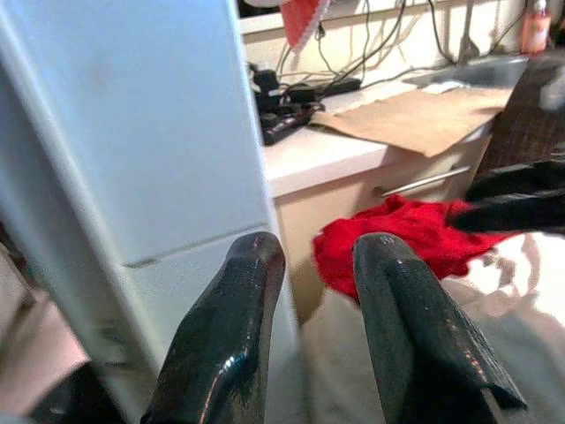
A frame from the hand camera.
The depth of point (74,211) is 235 millimeters.
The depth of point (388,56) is 966 millimeters.
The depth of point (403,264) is 75 millimeters.
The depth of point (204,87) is 236 millimeters.
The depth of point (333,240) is 427 millimeters.
